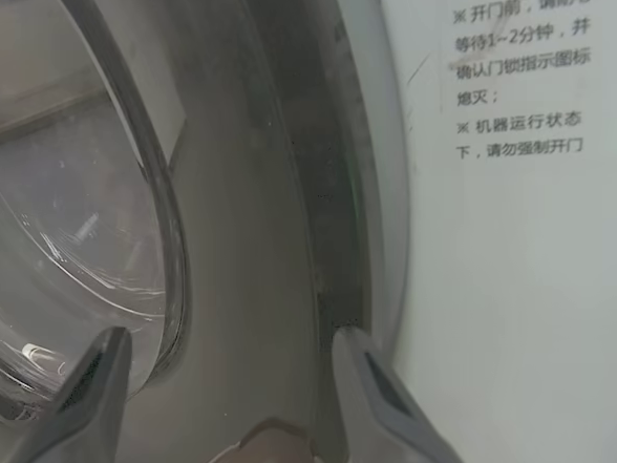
distance from the spot at pixel <458, 296> to the white washing machine @ <520, 302> = 19 mm
depth to the printed notice @ <515, 56> = 151 mm
the white washing machine @ <520, 302> camera distance = 174 mm
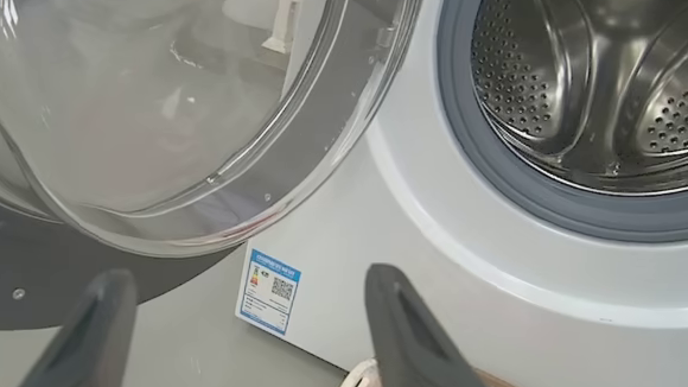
distance from the spot at pixel <299, 296> to the washing machine @ <577, 315> = 297 mm
depth to the spot at pixel <679, 306> = 567 mm
the spot at pixel <299, 296> camera distance = 686 mm
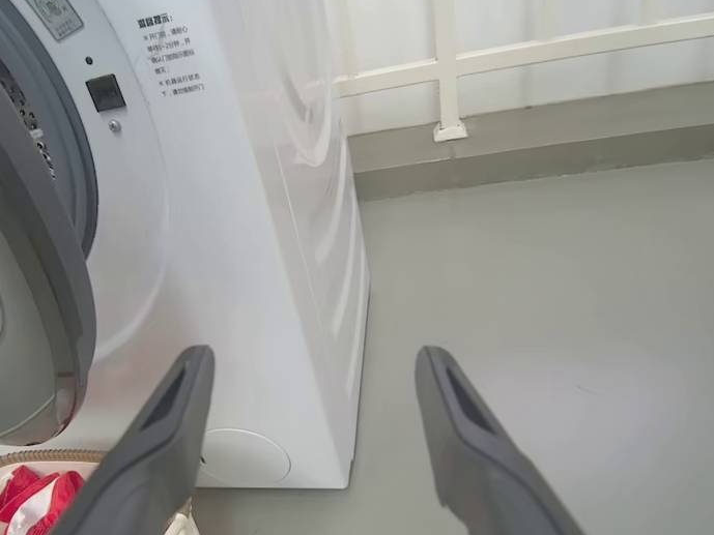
distance from the spot at pixel <274, 93> to the spot at pixel <209, 43> = 105 mm
depth to the door @ <29, 248> = 274 mm
the spot at pixel <172, 60> camera distance = 324 mm
